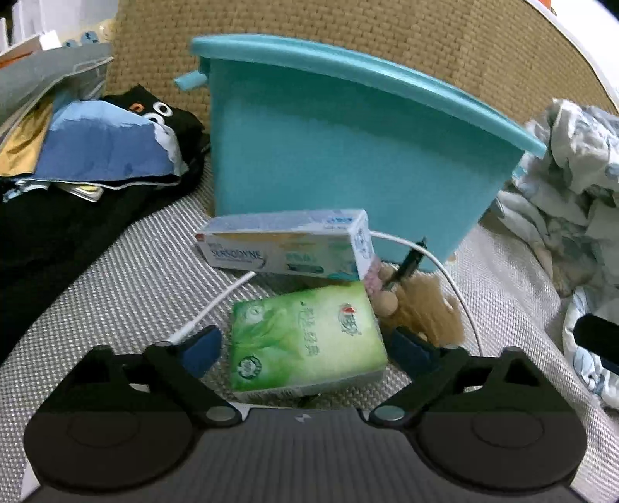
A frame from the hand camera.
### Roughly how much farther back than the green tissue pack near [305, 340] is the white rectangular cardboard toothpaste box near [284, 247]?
Approx. 2.7cm.

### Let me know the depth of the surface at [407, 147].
Approx. 16.6cm.

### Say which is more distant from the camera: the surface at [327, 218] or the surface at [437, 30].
The surface at [437, 30].

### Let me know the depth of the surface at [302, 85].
Approx. 14.2cm.

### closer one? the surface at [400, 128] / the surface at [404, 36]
The surface at [400, 128].

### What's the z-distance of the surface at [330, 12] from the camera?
Approx. 28.4cm.

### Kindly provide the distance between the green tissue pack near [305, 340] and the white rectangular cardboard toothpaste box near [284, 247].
Approx. 5.3cm.

